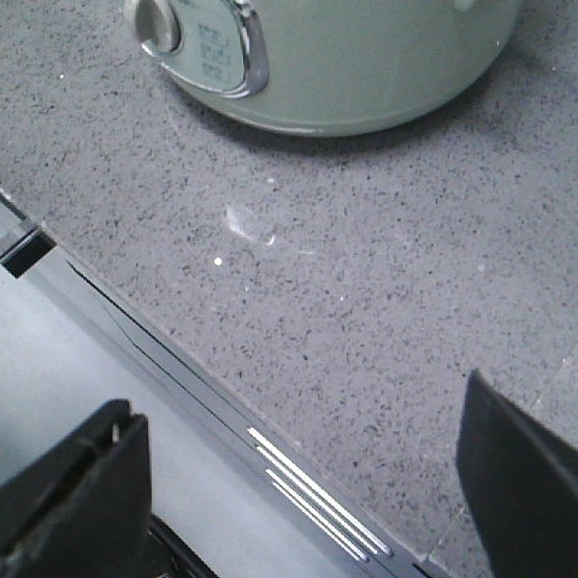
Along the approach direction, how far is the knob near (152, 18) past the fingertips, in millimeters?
227 millimeters or so.
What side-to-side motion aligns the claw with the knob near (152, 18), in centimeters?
7.3 centimeters left.
